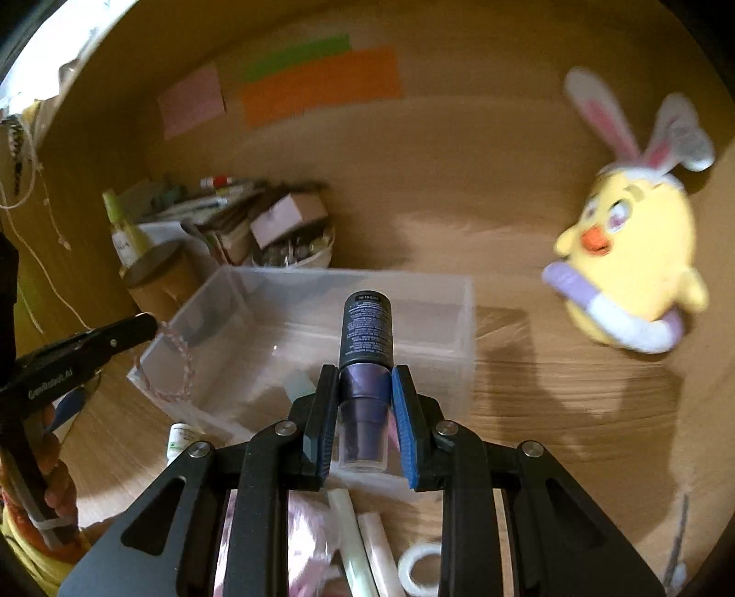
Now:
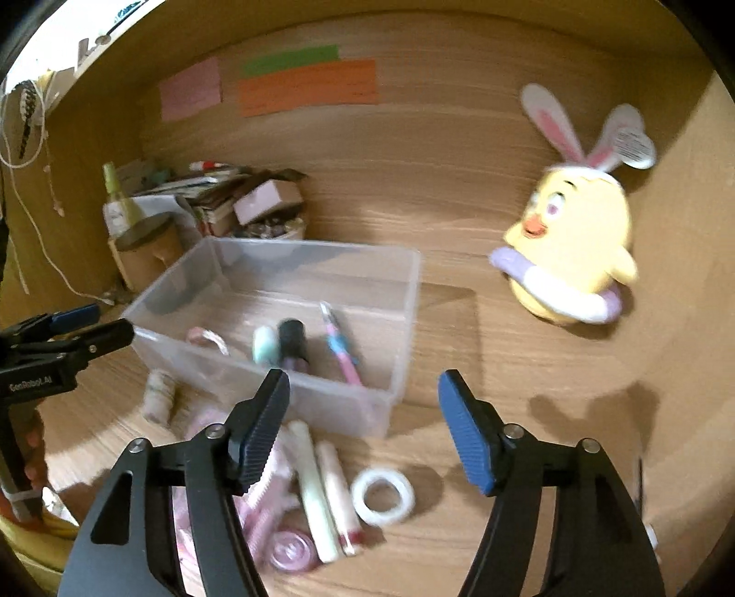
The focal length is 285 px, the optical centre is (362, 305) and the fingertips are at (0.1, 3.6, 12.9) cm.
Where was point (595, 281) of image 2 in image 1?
[661, 304]
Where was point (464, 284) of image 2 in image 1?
[513, 304]
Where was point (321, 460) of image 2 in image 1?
[365, 530]
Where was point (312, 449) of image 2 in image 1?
[354, 519]
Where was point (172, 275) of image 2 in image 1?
[185, 314]
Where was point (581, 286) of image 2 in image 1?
[646, 311]
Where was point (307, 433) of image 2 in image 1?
[348, 500]
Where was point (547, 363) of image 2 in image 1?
[605, 396]
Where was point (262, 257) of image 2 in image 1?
[287, 283]
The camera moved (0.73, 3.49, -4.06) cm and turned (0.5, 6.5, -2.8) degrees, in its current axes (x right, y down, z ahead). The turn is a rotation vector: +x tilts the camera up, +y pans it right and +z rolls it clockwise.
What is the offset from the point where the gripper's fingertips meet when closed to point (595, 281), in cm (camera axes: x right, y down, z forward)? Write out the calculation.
Same point in image 1: (661, 304)
Lens distortion: too large to triangulate
Estimated depth ≈ 20.2 cm
Right of the camera ≈ 22.1 cm
Down from the camera ≈ -2.2 cm
From the fingertips = (right, down, depth) − fingertips = (22.1, -2.2, 20.2) − (0.1, 3.6, 12.9) = (22.0, -5.8, 7.3) cm
Would the fingertips close on that exact spot? no
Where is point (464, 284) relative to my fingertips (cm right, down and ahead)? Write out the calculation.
Same point in image 1: (513, 304)
Lens distortion: large, but it mostly cancels out here
Without the rotation = (513, 304) rotated by (-0.5, -6.5, 2.8) degrees = (474, 313)
Parallax in y = 313 − 284 = 29 px
Pixels from centre = 313 − 305 = 8 px
Depth = (focal length × move down − pixels from centre × move ahead) / parallax = (285 × 3.49 − 8 × (-4.06)) / 29 = (994.65 − (-32.48)) / 29 = 1027.13 / 29 = 35.4 cm
Right of the camera ≈ 13.3 cm
Down from the camera ≈ -2.7 cm
From the fingertips = (right, down, depth) − fingertips = (13.3, -2.7, 35.4) − (0.1, 3.6, 12.9) = (13.2, -6.3, 22.5) cm
Would the fingertips close on that exact spot? no
